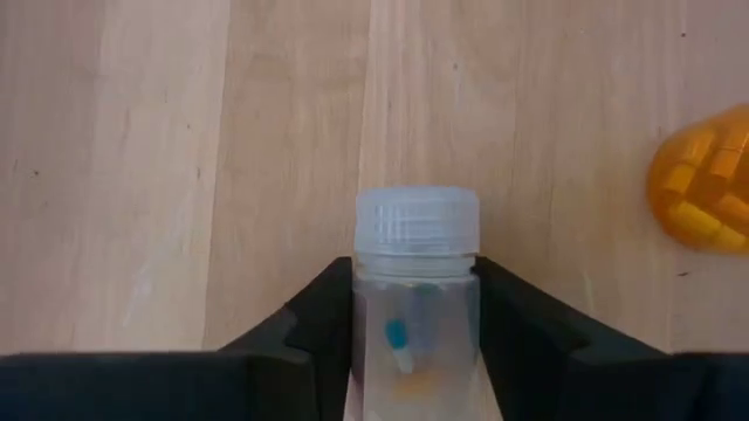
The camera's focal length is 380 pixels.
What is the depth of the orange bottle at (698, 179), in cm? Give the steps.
True span: about 3.3 cm
Endpoints: (698, 123), (698, 248)
Span in pixels = 248 - 123 = 125 px
Distance = focal length * true span / span in pixels = 380 * 3.3 / 125 = 10.0 cm
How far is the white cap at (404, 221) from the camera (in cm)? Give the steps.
True span: about 3.2 cm
Endpoints: (357, 221), (478, 221)
Span in pixels = 478 - 357 = 121 px
Distance = focal length * true span / span in pixels = 380 * 3.2 / 121 = 10.0 cm
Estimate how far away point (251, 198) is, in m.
0.118
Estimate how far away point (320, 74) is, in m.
0.118
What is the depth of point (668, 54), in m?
0.107
